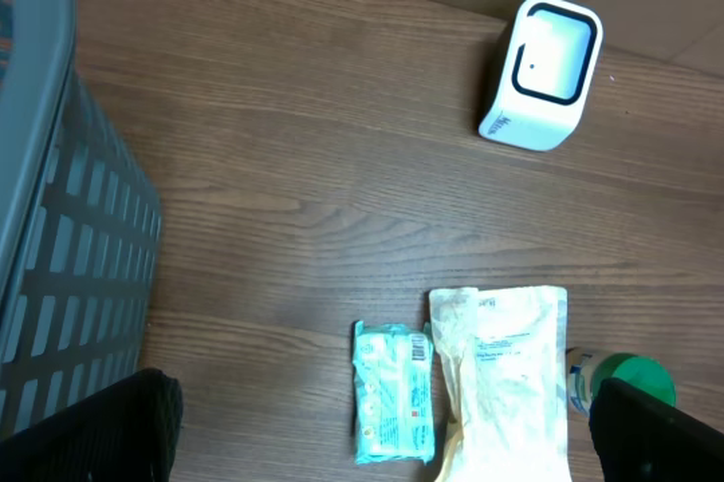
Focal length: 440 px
- Which direction, up or down in its own view, must the hand go to point right at the white barcode scanner seen at <539, 75>?
- up
- Calculate the tool-frame translation, excluding approach, that aligns the gripper with the grey basket seen at <56, 202>.
- left: 138 mm, then up: 6 mm
- For the white barcode scanner seen at <539, 75>, what's the left/right correction for the gripper?
- right: 150 mm
- Is the teal packet seen at <394, 348> leftwards compared to the claw? (Y/N)
- N
- How far is the grey basket seen at <56, 202> from where the picture was taken?
- 184 mm
- What is the forward (approach-axis) distance from the jaw tips to the teal packet seen at <394, 348>?
- 248 mm
- Is the white barcode scanner seen at <539, 75> beyond where the jaws end up after a 180 mm advance along their pointing direction? (Y/N)
- Y
